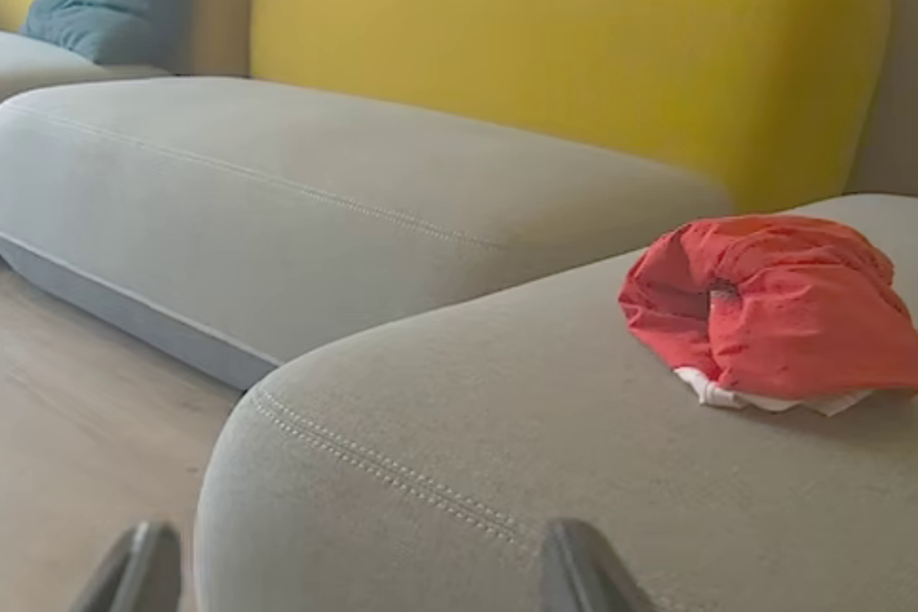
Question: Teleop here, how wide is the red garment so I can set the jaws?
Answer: 0.156 metres

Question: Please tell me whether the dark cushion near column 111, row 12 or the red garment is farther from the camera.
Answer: The dark cushion

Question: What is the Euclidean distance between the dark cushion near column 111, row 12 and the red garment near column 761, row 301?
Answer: 1.658 metres

